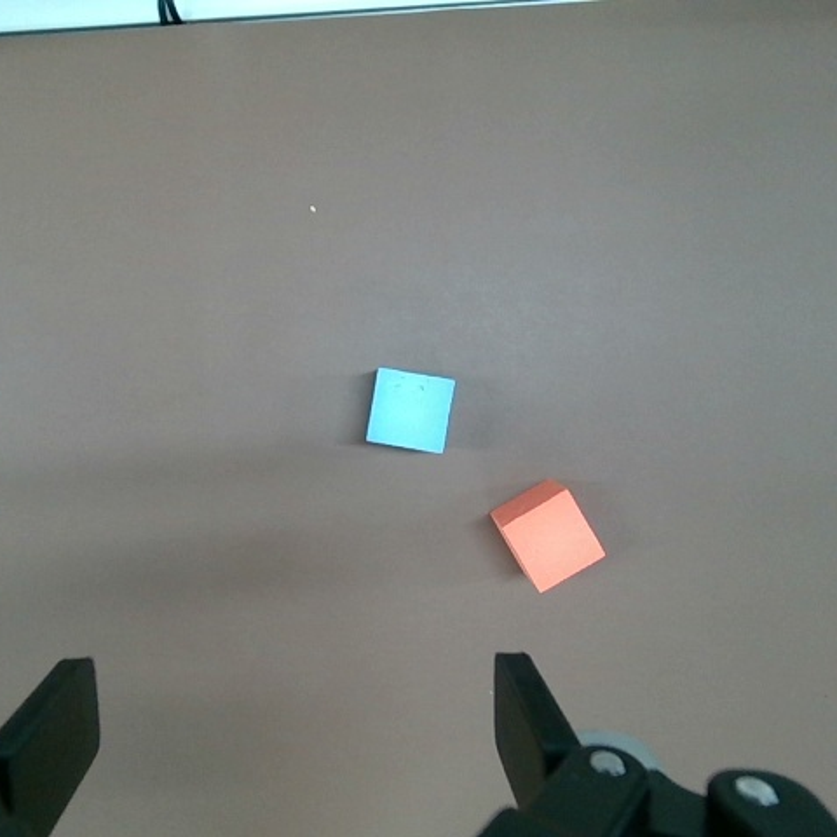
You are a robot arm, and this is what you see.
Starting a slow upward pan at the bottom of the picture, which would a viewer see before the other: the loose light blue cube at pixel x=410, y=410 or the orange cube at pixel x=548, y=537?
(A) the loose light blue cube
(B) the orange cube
(B)
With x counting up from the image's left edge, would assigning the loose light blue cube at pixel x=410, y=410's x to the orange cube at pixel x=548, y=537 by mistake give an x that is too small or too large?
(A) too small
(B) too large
(A)
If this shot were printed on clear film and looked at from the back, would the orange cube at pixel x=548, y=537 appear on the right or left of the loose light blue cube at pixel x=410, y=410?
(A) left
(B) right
(A)
